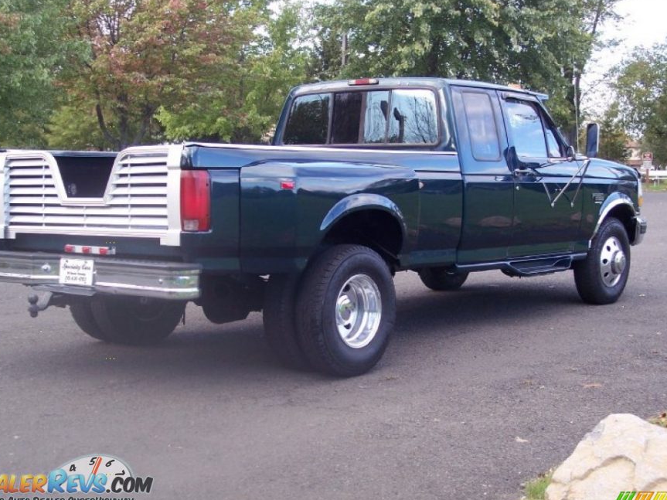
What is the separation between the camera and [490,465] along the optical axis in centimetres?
430

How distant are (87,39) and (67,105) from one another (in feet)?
12.2

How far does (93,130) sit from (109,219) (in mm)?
32274

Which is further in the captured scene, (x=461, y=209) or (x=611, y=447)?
(x=461, y=209)

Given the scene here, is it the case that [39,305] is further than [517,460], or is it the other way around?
[39,305]

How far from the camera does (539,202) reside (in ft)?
26.0

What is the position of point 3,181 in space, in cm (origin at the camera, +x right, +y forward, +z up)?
(-233, 614, 49)

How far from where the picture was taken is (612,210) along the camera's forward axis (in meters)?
9.08

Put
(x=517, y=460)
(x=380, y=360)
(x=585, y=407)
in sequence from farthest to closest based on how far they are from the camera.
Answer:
1. (x=380, y=360)
2. (x=585, y=407)
3. (x=517, y=460)

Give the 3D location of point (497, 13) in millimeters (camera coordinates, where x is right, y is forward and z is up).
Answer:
(4733, 25279, 6833)

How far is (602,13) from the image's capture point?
145 feet

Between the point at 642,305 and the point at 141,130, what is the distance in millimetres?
20711

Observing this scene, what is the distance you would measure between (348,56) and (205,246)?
82.5 feet

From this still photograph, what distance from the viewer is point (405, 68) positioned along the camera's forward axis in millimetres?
25683

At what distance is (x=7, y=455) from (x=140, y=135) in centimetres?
2373

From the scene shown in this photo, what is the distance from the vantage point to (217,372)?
616 cm

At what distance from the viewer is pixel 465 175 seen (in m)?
7.05

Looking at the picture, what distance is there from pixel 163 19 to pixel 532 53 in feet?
37.4

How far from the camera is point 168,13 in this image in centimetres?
2449

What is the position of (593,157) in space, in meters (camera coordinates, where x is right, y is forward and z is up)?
(2.71, 9.14, 0.97)

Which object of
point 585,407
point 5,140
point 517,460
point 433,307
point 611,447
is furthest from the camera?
point 5,140

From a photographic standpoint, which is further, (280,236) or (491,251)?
(491,251)

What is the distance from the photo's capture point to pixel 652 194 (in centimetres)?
4050
